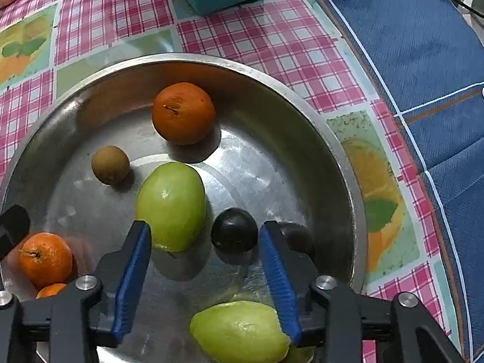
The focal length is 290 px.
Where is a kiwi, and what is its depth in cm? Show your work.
Location: (110, 164)
Edges: (96, 151), (124, 178)
Size in the image = √((124 − 96)² + (178 − 151)²) = 39 px
Actual size ≈ 2.5 cm
Distance from the camera = focal length × actual size / size in the image = 290 × 2.5 / 39 = 18.6 cm
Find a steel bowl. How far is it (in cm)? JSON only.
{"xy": [341, 161], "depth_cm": 14.4}
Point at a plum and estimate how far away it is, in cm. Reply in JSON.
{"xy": [235, 229], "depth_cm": 15.1}
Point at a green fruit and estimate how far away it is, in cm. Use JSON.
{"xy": [240, 335], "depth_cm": 11.9}
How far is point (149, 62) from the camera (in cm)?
18.4
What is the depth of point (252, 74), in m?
0.170
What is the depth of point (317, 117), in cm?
15.4
